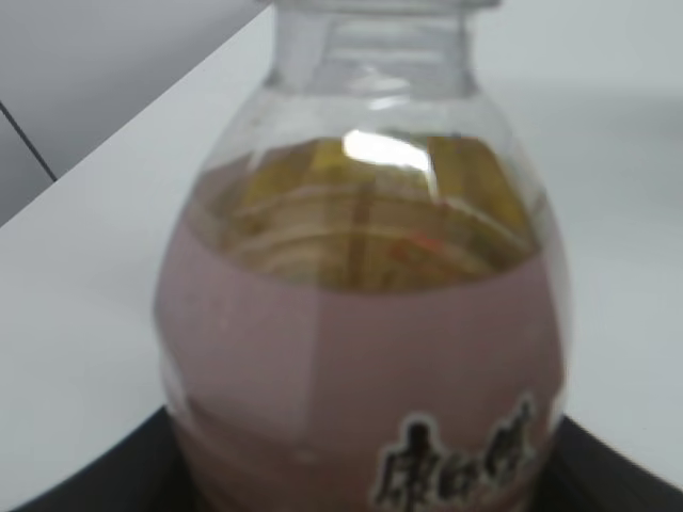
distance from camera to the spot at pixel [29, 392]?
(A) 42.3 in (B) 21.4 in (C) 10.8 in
(C)
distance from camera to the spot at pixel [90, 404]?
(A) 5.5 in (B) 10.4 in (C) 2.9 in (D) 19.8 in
(B)
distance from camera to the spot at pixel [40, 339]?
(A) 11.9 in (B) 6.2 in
(A)
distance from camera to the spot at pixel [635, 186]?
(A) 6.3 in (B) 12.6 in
(B)
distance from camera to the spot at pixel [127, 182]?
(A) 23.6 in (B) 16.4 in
(B)
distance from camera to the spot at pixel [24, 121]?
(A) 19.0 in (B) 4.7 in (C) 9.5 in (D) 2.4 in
(A)
